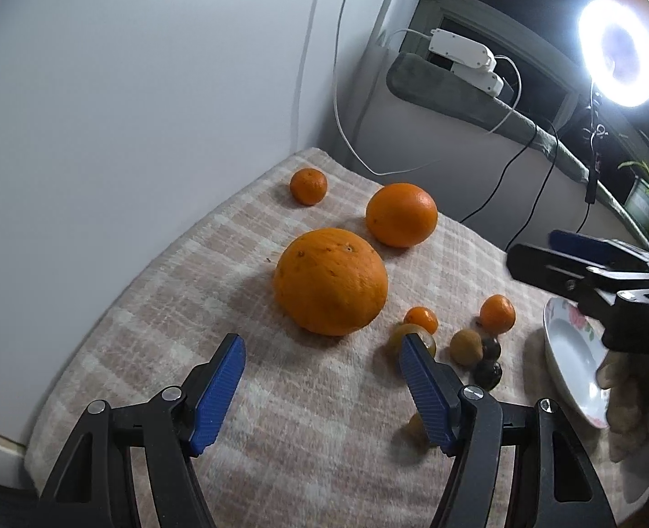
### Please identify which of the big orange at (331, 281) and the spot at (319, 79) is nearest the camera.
big orange at (331, 281)

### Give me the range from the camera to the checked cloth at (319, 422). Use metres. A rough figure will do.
0.14

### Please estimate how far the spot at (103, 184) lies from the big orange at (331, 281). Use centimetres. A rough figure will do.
14

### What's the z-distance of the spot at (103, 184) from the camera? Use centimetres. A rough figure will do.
11

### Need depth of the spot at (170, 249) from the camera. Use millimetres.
191

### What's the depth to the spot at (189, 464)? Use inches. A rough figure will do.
2

